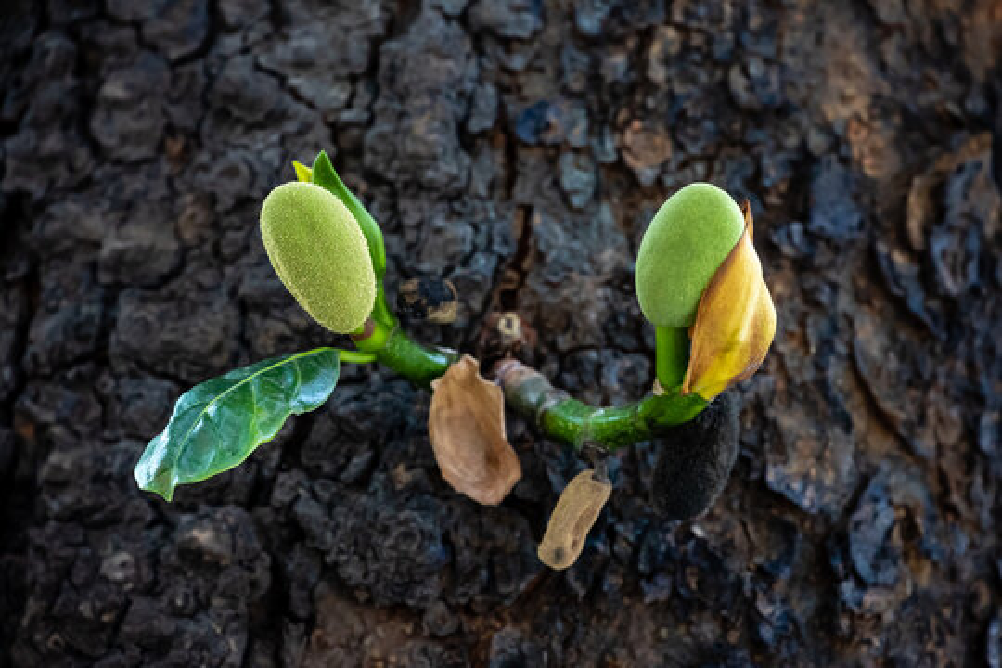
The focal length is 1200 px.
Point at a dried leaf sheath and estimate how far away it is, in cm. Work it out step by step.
Pixel: (732, 321)
Endpoints: (711, 398), (750, 208)
Apparent span = √((750 − 711)² + (398 − 208)²) = 194 px
Actual span ≈ 4.6 cm
Distance = focal length × actual span ÷ apparent span = 1200 × 4.6 ÷ 194 = 28.5 cm
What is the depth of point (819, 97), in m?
0.411
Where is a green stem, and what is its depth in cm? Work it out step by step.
Pixel: (539, 396)
Endpoints: (357, 344), (691, 418)
Apparent span = √((691 − 357)² + (418 − 344)²) = 342 px
Actual span ≈ 9.4 cm
Distance = focal length × actual span ÷ apparent span = 1200 × 9.4 ÷ 342 = 33.0 cm
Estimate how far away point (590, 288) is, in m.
0.380
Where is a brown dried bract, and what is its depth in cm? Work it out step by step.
Pixel: (472, 435)
Endpoints: (453, 364), (490, 503)
Apparent span = √((490 − 453)² + (503 − 364)²) = 144 px
Actual span ≈ 4.1 cm
Distance = focal length × actual span ÷ apparent span = 1200 × 4.1 ÷ 144 = 34.2 cm
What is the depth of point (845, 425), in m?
0.376
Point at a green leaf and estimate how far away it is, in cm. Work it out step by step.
Pixel: (234, 418)
Endpoints: (136, 479), (336, 353)
Apparent span = √((336 − 136)² + (479 − 353)²) = 236 px
Actual span ≈ 6.0 cm
Distance = focal length × actual span ÷ apparent span = 1200 × 6.0 ÷ 236 = 30.5 cm
